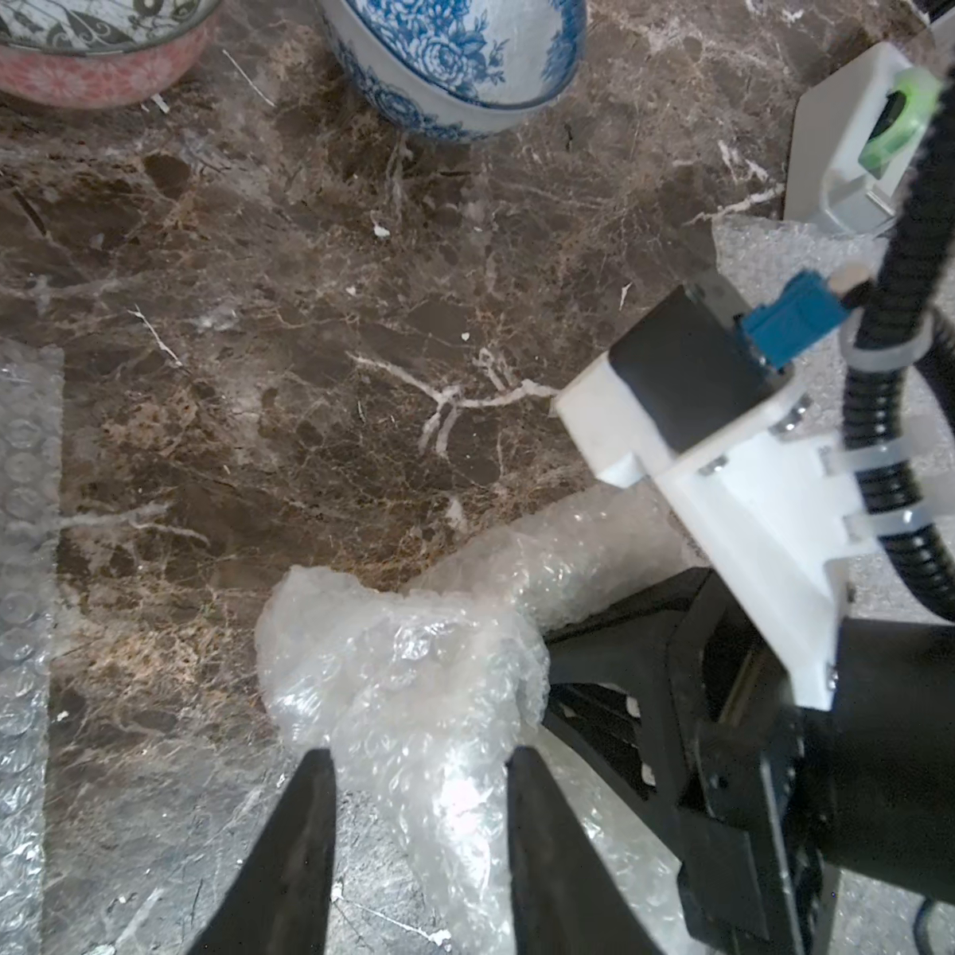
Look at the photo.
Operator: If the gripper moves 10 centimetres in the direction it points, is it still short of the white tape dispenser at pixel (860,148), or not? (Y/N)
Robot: Y
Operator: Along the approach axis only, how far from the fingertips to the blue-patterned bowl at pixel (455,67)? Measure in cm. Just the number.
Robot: 24.1
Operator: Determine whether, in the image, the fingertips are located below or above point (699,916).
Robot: above
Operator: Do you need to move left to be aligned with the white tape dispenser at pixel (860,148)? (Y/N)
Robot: N
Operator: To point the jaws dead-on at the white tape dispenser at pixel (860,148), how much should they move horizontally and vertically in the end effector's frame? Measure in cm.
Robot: right 27.2 / up 10.9
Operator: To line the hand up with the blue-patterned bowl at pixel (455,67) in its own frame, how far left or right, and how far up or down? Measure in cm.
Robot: right 1.8 / up 13.5
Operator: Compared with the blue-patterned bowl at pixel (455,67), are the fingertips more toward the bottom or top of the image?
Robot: bottom
